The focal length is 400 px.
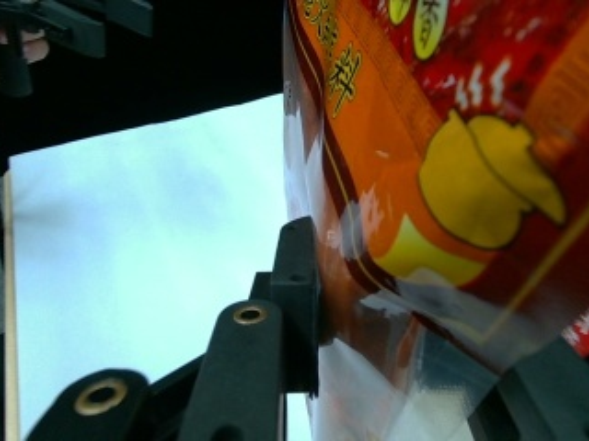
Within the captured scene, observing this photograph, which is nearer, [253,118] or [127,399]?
[127,399]

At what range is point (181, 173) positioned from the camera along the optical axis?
0.517 m

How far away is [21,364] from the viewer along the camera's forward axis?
34.4cm

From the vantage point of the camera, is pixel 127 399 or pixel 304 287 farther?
pixel 304 287

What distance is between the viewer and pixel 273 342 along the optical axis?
0.215 ft

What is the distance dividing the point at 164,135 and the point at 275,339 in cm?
56.1

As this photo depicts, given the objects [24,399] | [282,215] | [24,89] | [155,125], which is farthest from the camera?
[155,125]

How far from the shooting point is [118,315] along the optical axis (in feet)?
1.227

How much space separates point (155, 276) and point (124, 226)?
0.086m

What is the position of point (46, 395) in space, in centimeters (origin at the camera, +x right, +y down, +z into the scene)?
(-19.3, 13.8, 32.5)

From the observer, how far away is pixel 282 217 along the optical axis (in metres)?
0.458

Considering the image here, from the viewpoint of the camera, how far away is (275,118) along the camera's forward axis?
1.994 ft

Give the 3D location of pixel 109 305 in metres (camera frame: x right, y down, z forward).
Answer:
(-0.171, 0.079, 0.382)

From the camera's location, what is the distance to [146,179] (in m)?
0.510

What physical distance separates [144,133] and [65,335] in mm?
314

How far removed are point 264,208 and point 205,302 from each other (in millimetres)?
136

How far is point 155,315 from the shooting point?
1.226ft

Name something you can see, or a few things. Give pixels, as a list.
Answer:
- bag (486, 138)
